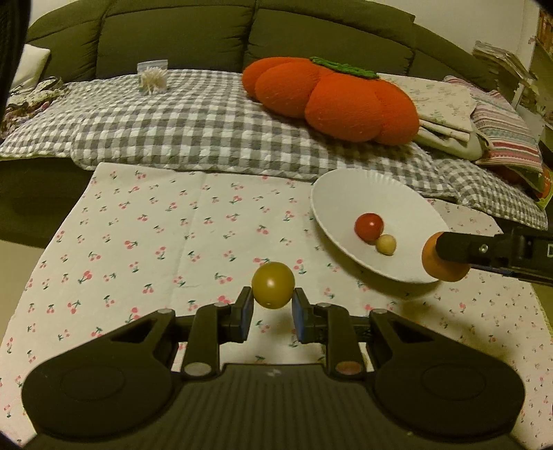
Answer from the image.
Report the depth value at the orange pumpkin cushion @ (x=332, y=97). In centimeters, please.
I'd say 34.4 cm.
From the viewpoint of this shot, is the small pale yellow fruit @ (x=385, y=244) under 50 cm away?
Yes
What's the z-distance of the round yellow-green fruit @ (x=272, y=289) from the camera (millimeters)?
144 mm or so.
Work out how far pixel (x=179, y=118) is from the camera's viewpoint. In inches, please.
Pixel (x=179, y=118) sits about 14.4 in away.
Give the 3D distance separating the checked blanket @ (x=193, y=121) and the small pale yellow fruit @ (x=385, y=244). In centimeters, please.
Estimated: 33.3 cm.
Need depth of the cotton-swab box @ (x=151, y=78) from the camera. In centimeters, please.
43.9 cm or so.
